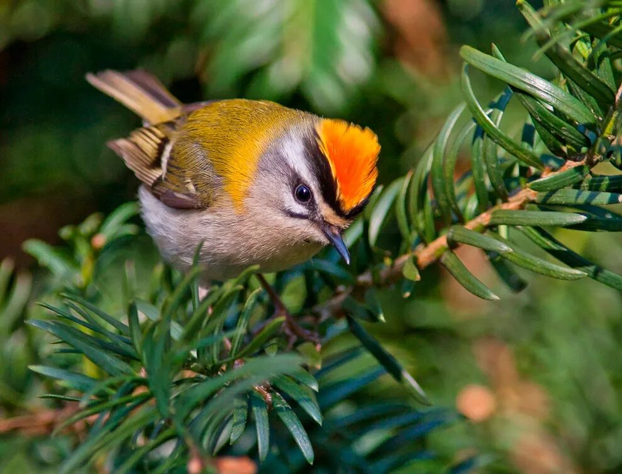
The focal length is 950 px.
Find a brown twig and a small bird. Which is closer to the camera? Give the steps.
Brown twig: pixel (436, 244), depth ≈ 19.4 cm
Small bird: pixel (239, 176), depth ≈ 26.2 cm
Depths: 19.4 < 26.2
Closer to the camera: brown twig
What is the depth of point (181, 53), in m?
0.263
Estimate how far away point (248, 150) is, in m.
0.266
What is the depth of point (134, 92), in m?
0.289
